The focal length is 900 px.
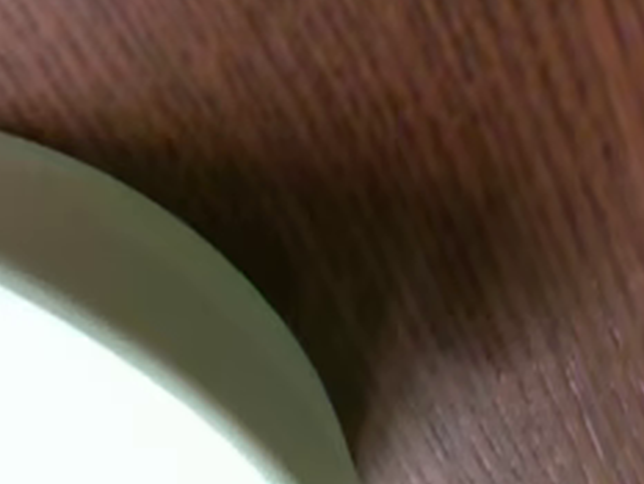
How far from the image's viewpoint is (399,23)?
0.096 m

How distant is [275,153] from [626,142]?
39mm

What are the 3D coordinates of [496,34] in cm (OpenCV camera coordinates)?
(1.9, -2.2, 9.5)

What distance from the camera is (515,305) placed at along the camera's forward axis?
106 mm

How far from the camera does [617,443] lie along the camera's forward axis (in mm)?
112

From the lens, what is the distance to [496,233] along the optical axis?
103mm

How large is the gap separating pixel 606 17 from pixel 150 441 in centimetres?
7.3

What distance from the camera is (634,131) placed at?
9.7 centimetres

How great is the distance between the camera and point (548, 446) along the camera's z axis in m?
0.113

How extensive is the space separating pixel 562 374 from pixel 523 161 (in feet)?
0.092

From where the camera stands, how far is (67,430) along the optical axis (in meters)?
0.114

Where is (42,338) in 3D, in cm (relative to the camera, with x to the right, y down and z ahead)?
(-3.3, 1.2, 11.0)

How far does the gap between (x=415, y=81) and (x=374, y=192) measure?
13mm

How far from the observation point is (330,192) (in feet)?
0.340

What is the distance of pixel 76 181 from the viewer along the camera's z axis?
3.99 inches

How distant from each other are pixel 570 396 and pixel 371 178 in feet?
0.123

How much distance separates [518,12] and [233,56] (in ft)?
0.101

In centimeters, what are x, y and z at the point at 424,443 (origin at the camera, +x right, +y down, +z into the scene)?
(1.3, 2.6, 11.4)
